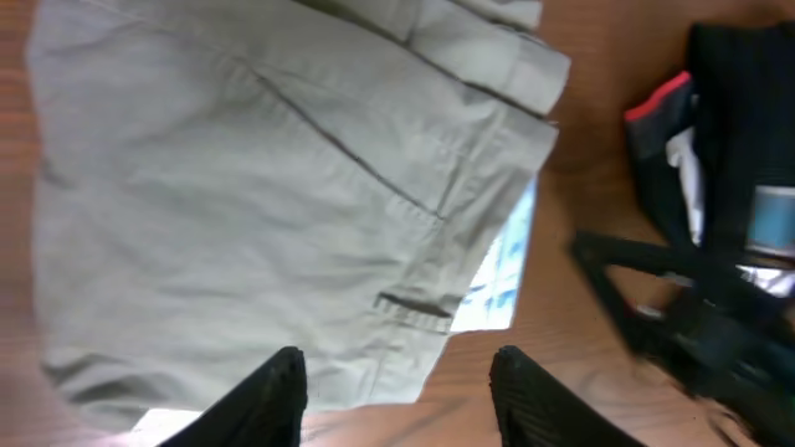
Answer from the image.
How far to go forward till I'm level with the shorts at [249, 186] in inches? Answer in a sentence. Along the gripper's pointing direction, the shorts at [249, 186] lies ahead of the fingertips by 5.5 inches.
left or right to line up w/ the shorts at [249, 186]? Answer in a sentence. In this image, the shorts at [249, 186] sits on the gripper's left.
